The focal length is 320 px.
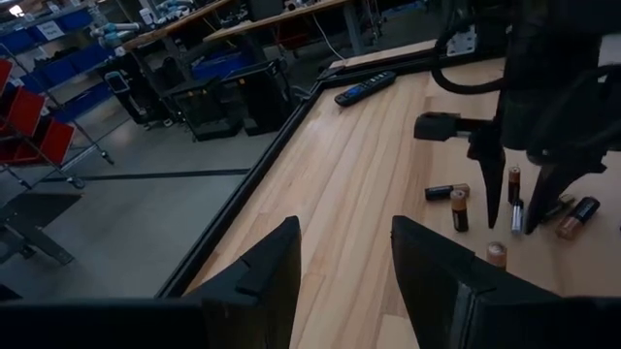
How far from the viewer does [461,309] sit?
0.062 meters

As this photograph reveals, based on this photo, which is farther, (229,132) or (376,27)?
(376,27)

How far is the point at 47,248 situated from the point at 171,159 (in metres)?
1.186

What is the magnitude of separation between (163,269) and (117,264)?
1.415 ft

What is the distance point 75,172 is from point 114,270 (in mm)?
2429

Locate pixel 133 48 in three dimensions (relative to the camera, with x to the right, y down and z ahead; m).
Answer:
(-1.921, -1.378, 3.339)

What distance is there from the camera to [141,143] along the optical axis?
367.6 cm

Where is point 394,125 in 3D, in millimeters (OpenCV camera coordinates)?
(138, -87, 527)

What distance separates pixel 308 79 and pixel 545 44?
10.649ft

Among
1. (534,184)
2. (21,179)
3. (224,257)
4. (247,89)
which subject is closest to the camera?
(534,184)

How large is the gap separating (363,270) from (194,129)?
3.056 metres

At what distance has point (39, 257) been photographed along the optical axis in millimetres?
2392

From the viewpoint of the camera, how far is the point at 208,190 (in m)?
2.307

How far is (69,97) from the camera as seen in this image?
16.286ft

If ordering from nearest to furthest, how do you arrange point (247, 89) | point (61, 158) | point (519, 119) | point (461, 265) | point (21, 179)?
point (461, 265)
point (519, 119)
point (247, 89)
point (61, 158)
point (21, 179)

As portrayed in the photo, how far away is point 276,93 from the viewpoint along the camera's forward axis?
8.143ft

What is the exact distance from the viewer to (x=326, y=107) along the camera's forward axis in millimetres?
680

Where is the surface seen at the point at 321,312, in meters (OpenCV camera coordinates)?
(0.009, 0.133, 0.307)

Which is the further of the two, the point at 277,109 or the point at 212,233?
the point at 277,109

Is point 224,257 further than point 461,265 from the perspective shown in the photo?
Yes

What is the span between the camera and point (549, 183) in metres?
0.248

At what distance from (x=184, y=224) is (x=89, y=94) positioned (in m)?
4.472

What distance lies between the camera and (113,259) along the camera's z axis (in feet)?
6.665
